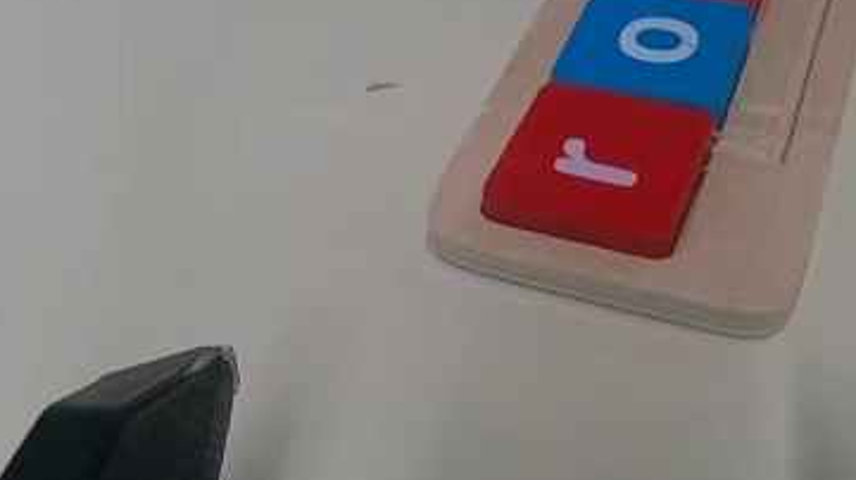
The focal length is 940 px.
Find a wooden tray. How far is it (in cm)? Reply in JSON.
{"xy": [731, 281], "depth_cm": 14.3}
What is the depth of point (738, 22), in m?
0.172
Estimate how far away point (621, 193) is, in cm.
14.7
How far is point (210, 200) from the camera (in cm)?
17.0
